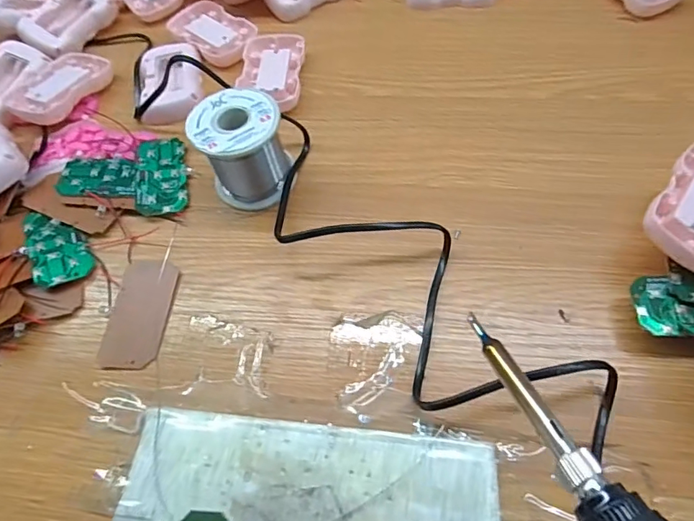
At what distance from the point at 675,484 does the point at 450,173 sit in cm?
23.3

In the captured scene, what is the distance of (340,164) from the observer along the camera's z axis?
37.6cm

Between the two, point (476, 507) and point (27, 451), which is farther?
point (27, 451)

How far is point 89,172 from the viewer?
1.261ft

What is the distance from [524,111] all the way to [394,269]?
7.00 inches

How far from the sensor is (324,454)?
26.9 centimetres

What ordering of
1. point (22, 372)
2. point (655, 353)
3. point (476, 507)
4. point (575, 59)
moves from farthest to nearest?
point (575, 59) > point (22, 372) > point (655, 353) > point (476, 507)

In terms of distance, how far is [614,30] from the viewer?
1.346 feet

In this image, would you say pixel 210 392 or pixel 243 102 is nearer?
pixel 210 392

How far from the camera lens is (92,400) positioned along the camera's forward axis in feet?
1.006

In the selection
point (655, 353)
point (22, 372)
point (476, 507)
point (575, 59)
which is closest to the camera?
point (476, 507)

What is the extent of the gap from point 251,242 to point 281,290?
0.047m

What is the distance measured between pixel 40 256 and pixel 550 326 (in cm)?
35.2

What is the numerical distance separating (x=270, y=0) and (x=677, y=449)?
0.489 metres

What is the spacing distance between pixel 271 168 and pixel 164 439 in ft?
0.616

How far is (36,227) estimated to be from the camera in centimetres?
36.6

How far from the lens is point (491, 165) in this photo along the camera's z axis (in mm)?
357

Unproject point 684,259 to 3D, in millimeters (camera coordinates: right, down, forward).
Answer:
(198, -1, 271)

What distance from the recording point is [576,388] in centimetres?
27.8

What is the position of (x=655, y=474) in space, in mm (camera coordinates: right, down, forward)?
(163, 113, 251)

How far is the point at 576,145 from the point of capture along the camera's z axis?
14.00 inches

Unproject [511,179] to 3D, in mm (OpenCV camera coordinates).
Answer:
(123, -60, 347)

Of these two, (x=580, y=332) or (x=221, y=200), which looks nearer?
(x=580, y=332)
